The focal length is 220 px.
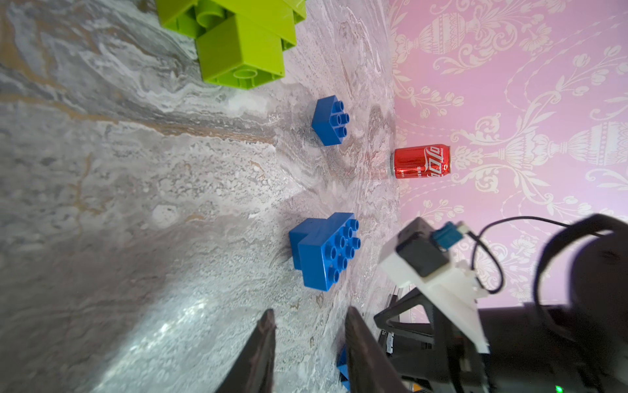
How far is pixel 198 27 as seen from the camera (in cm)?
11.1

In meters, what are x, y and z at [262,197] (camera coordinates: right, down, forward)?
(-0.034, 0.003, 0.153)

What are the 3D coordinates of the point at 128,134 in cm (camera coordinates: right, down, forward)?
(-7.4, -2.2, 8.9)

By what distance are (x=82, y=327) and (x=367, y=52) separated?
42.8 centimetres

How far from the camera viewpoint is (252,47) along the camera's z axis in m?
0.103

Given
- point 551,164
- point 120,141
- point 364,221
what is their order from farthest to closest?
point 551,164
point 364,221
point 120,141

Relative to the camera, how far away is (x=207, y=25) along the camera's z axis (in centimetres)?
10.5

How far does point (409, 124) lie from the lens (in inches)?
24.09

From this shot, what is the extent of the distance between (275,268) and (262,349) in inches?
3.66

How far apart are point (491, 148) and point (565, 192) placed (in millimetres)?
169

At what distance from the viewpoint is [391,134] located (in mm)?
516

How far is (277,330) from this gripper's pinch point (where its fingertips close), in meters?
0.086

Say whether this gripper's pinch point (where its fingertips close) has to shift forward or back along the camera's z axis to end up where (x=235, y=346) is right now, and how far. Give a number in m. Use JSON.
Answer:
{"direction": "forward", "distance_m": 0.037}

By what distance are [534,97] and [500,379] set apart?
575mm

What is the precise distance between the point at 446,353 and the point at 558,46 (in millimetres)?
628

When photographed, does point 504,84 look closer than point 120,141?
No

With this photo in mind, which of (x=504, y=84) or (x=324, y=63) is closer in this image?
(x=324, y=63)

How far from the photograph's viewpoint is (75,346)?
2.95 inches

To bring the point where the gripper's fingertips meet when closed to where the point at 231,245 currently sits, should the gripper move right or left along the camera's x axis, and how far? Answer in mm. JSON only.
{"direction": "left", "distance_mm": 48}

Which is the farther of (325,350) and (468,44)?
(468,44)

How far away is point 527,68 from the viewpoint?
47.7cm

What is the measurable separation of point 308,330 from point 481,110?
0.607 m

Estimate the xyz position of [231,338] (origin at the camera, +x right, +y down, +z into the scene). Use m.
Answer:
(-0.047, 0.080, 0.129)

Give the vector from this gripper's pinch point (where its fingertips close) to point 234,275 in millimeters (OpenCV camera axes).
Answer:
(-46, -4, 36)

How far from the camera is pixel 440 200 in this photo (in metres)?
0.619

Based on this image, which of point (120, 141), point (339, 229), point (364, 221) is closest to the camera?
point (120, 141)

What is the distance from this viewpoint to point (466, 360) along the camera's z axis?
161 mm
